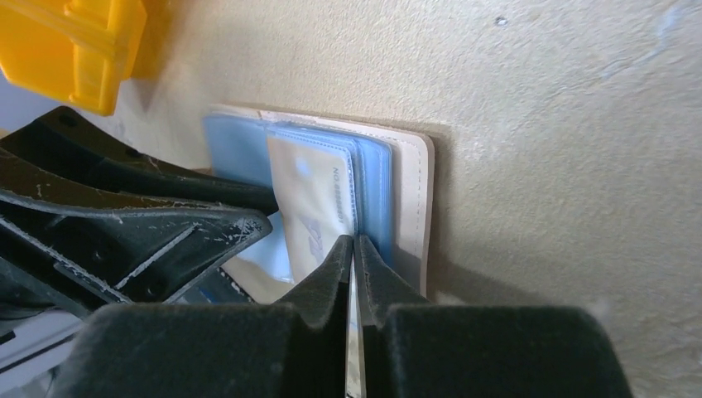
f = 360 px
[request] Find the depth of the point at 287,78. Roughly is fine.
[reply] ~158 millimetres
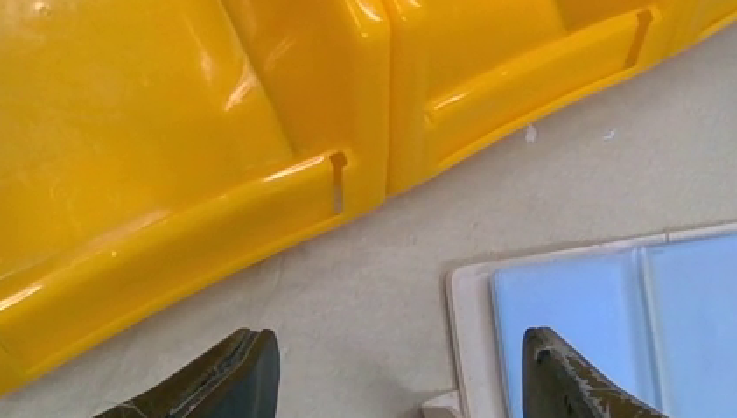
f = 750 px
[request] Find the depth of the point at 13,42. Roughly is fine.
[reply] ~220 millimetres
